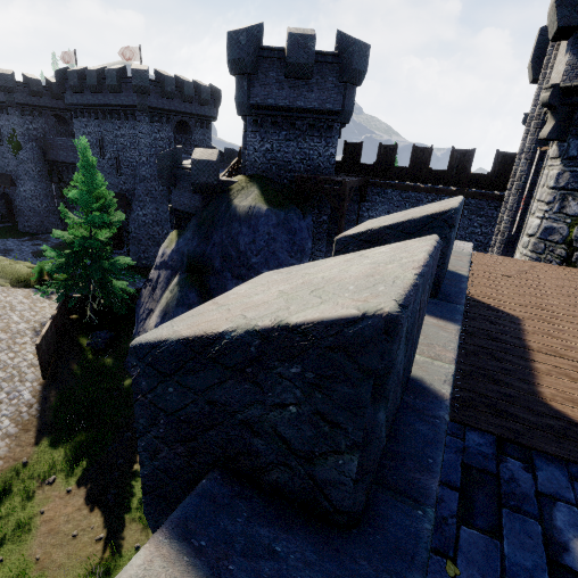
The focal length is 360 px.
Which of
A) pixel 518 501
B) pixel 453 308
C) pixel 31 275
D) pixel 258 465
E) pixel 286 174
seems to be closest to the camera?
pixel 258 465

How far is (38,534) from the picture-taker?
1179 cm

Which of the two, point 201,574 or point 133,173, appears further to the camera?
point 133,173

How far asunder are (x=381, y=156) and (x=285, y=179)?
5.85 m

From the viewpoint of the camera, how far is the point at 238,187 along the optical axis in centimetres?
1976

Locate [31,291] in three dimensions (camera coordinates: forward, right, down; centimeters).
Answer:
(2349, -1698, 18)

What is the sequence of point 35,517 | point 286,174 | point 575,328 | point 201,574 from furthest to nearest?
point 286,174
point 35,517
point 575,328
point 201,574

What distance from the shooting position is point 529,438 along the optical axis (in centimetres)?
354

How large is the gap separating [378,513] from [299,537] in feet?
1.19

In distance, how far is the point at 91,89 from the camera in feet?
107

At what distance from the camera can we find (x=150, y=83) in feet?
103

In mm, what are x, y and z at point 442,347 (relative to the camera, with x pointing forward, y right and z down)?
(2975, 1233, 473)

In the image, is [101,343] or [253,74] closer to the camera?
[253,74]

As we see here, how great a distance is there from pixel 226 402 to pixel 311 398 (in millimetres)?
414

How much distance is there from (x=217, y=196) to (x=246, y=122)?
13.9ft

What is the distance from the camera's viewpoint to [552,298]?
290 inches

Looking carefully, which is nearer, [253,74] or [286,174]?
[253,74]

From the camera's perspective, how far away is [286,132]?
1969cm

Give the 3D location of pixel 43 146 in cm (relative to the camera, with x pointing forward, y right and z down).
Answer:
(4344, -2973, -1730)

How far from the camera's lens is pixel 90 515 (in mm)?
12506

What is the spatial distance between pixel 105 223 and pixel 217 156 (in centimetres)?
783

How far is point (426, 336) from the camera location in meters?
3.14

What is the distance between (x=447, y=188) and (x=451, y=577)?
19925mm
